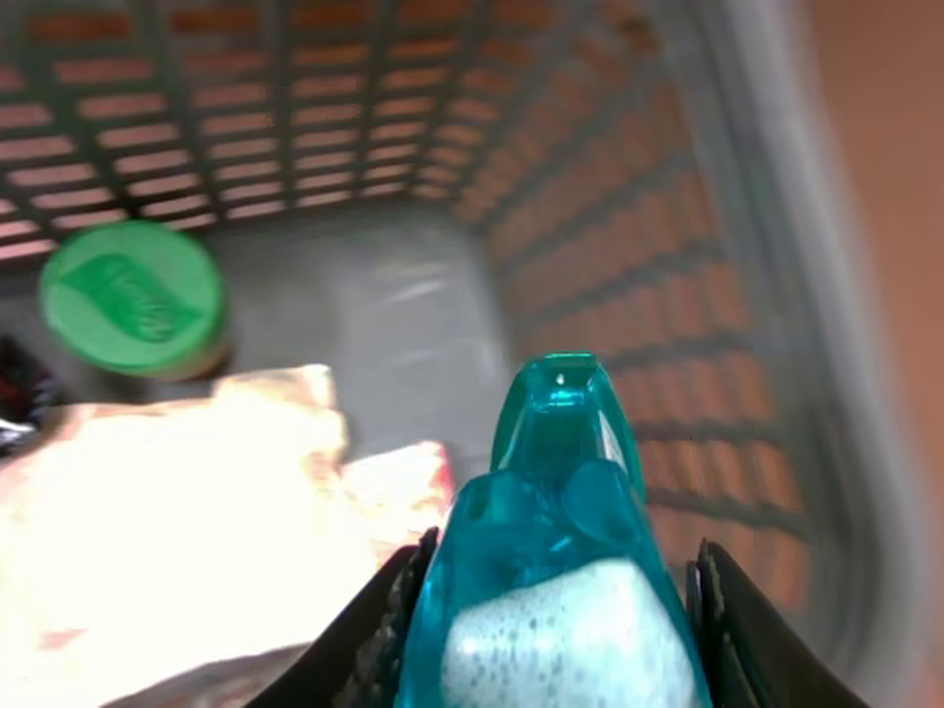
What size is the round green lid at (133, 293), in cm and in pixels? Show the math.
Real span ≈ 6.3 cm
Edges: (133, 223), (133, 372)
Span in the image = 372 − 223 = 149 px
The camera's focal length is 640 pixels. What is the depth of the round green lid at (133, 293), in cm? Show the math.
Depth = focal length × real span / span in the image = 640 × 6.3 / 149 = 27.1 cm
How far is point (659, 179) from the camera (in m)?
0.251
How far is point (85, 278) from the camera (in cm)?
25.9
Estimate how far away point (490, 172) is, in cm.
34.8
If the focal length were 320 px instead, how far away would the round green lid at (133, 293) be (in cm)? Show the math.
Depth = focal length × real span / span in the image = 320 × 6.3 / 149 = 13.5 cm
